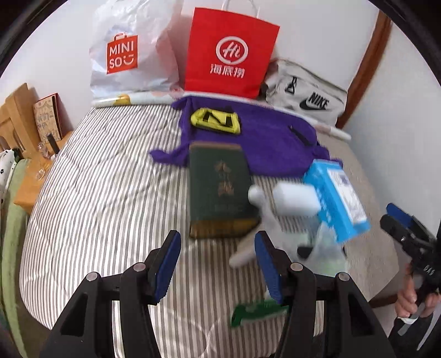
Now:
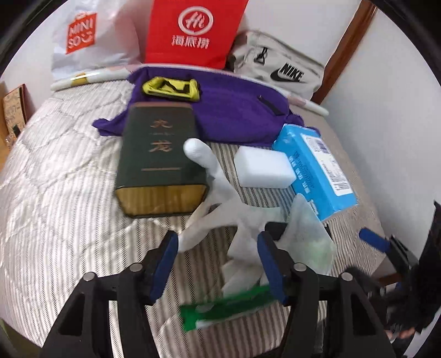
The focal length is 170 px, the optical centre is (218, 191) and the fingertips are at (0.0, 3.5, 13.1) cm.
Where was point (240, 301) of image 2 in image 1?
[274, 305]
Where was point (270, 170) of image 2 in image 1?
[302, 202]
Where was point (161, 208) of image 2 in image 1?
[217, 232]
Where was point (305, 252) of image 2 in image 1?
[325, 269]
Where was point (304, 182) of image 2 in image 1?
[327, 212]
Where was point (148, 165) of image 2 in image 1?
[215, 203]
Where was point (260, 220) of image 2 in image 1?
[293, 243]
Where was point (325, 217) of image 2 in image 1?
[342, 241]
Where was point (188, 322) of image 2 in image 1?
[236, 320]
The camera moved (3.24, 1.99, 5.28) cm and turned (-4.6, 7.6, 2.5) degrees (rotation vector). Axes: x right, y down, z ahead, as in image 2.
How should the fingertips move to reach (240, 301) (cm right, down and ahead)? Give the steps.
Match in image 1: (274, 305)
Lens distortion: too large to triangulate
Depth by eye ≈ 13.3 cm
Right of the camera ≈ 2.1 cm
Down from the camera ≈ 10.3 cm
From the fingertips = (right, down, depth) - fingertips = (2.1, 10.3, 13.3) - (0.0, 3.5, 13.1) = (2.1, 6.8, 0.2) cm
Would closing now pinch that exact spot? no
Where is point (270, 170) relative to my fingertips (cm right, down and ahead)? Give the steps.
Match in image 1: (302, 202)
Lens distortion: too large to triangulate
Depth by eye ≈ 21.4 cm
Right of the camera ≈ 6.9 cm
Down from the camera ≈ -2.8 cm
From the fingertips = (right, down, depth) - fingertips = (6.9, -2.8, 21.4) - (0.0, 3.5, 13.1) = (6.9, -6.3, 8.3) cm
Would closing now pinch that exact spot? no
